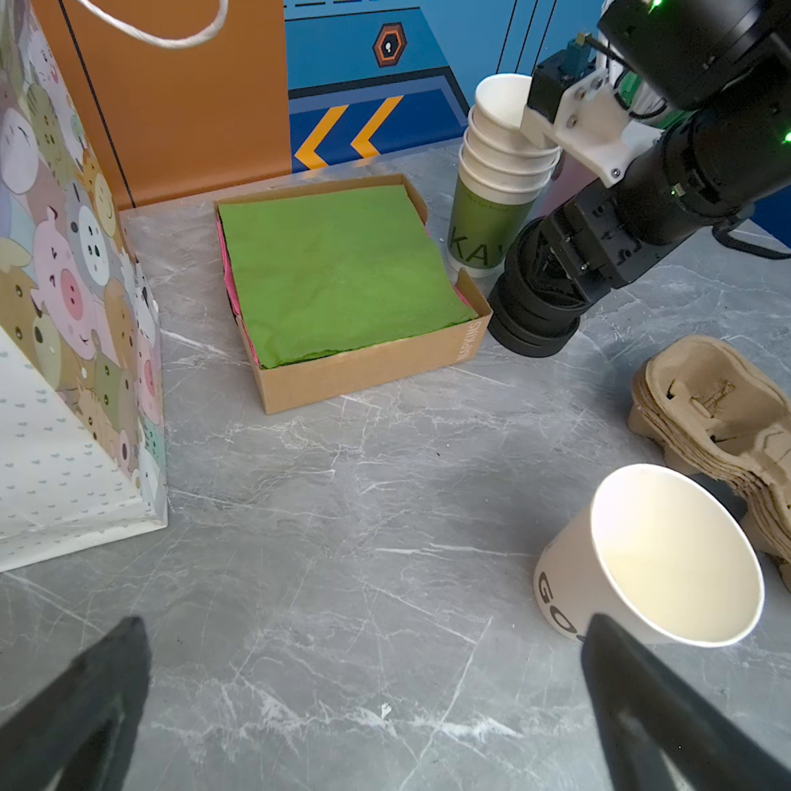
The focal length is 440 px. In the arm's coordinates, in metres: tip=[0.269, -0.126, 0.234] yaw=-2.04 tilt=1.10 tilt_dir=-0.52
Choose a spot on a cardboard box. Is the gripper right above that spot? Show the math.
Cardboard box: pixel (293, 385)
Spot straight below the gripper: (335, 700)
Gap right in the picture ≈ -0.044 m
Gap up in the picture ≈ 0.195 m
Picture right, in the arm's axes = (cos(yaw), sin(yaw)) = (cos(-2.04), sin(-2.04)) = (-0.452, -0.892)
Picture up, in the arm's axes = (-sin(yaw), cos(yaw)) = (0.892, -0.452)
Move = gap right × picture right + gap up × picture up = -0.044 × (-0.452, -0.892) + 0.195 × (0.892, -0.452) = (0.194, -0.049) m
New position = tip + move = (0.269, -0.126) + (0.194, -0.049) = (0.463, -0.175) m
Distance to move = √(0.194² + (-0.049)²) = 0.200 m
Lined up (within 0.02 m)? 0.200 ≥ 0.02, so no
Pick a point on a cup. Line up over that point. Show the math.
Cup: pixel (649, 558)
Spot straight below the gripper: (335, 700)
Gap right in the picture ≈ 0.200 m
Gap up in the picture ≈ 0.071 m
Picture right, in the arm's axes = (cos(yaw), sin(yaw)) = (cos(-2.04), sin(-2.04)) = (-0.452, -0.892)
Picture up, in the arm's axes = (-sin(yaw), cos(yaw)) = (0.892, -0.452)
Move = gap right × picture right + gap up × picture up = 0.200 × (-0.452, -0.892) + 0.071 × (0.892, -0.452) = (-0.027, -0.210) m
New position = tip + move = (0.269, -0.126) + (-0.027, -0.210) = (0.242, -0.336) m
Distance to move = √((-0.027)² + (-0.210)²) = 0.212 m
Lined up already (within 0.02 m)? 0.212 ≥ 0.02, so no
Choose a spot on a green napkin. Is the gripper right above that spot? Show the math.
Green napkin: pixel (341, 284)
Spot straight below the gripper: (335, 700)
Gap right in the picture ≈ -0.010 m
Gap up in the picture ≈ 0.291 m
Picture right, in the arm's axes = (cos(yaw), sin(yaw)) = (cos(-2.04), sin(-2.04)) = (-0.452, -0.892)
Picture up, in the arm's axes = (-sin(yaw), cos(yaw)) = (0.892, -0.452)
Move = gap right × picture right + gap up × picture up = -0.010 × (-0.452, -0.892) + 0.291 × (0.892, -0.452) = (0.264, -0.123) m
New position = tip + move = (0.269, -0.126) + (0.264, -0.123) = (0.533, -0.249) m
Distance to move = √(0.264² + (-0.123)²) = 0.291 m
Lined up (within 0.02 m)? 0.291 ≥ 0.02, so no
